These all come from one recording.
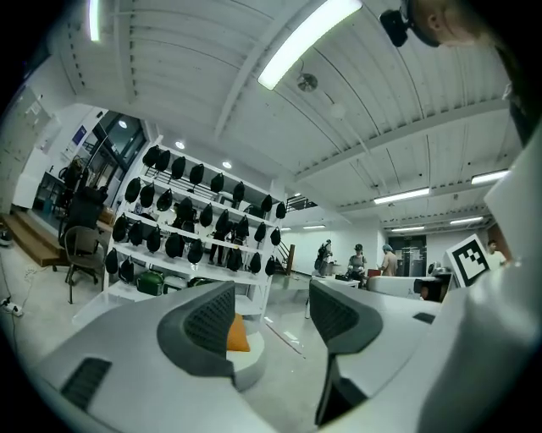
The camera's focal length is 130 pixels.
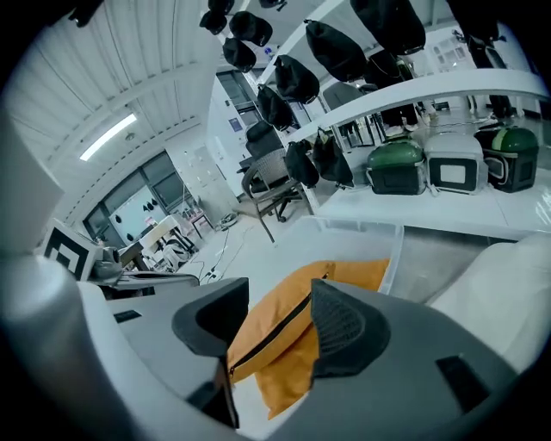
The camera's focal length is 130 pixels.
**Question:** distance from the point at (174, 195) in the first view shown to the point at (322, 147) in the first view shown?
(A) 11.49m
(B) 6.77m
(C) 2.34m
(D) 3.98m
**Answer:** (C)

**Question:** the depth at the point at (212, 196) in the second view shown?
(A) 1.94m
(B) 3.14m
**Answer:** (B)

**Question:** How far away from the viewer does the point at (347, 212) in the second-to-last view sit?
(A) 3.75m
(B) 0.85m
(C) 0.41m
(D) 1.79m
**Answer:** (A)

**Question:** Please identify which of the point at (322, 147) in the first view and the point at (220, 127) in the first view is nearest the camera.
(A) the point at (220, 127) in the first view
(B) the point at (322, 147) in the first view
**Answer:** (A)

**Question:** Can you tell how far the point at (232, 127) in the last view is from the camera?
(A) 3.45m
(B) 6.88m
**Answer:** (A)

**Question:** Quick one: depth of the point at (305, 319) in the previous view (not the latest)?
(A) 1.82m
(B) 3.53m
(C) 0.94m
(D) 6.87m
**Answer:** (A)

